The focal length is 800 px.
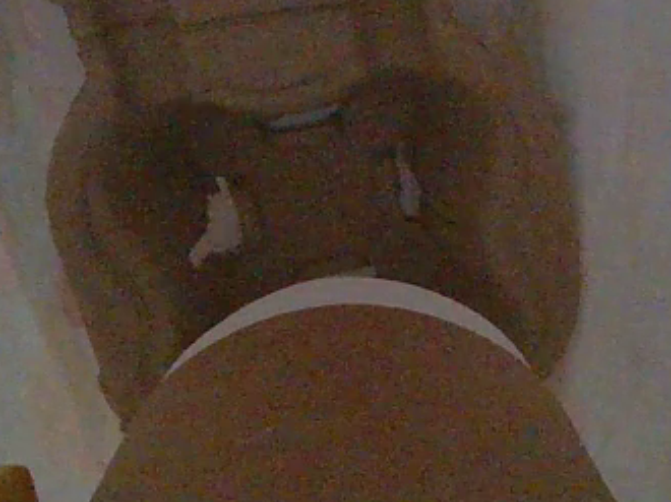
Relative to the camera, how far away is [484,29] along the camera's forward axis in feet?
0.620

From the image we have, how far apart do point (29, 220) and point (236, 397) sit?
0.485ft

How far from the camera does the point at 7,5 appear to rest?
7.32 inches

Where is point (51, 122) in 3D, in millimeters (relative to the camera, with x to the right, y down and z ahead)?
(-71, -32, 200)

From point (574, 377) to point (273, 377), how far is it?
174 mm

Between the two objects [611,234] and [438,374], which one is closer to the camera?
[438,374]

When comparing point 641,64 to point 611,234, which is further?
point 611,234

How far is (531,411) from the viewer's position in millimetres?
89

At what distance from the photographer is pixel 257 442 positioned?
0.078 m

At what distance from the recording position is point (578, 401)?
0.245 metres

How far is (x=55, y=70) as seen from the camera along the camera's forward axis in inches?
7.61

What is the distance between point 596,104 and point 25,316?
0.166 meters

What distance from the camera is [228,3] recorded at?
0.467 feet

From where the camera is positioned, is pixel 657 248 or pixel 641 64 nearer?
pixel 641 64

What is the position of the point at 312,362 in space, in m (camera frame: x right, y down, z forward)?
(-0.003, 0.012, 0.088)

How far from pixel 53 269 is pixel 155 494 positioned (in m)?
0.157

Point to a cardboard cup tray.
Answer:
[259, 21]

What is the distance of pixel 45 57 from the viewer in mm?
192
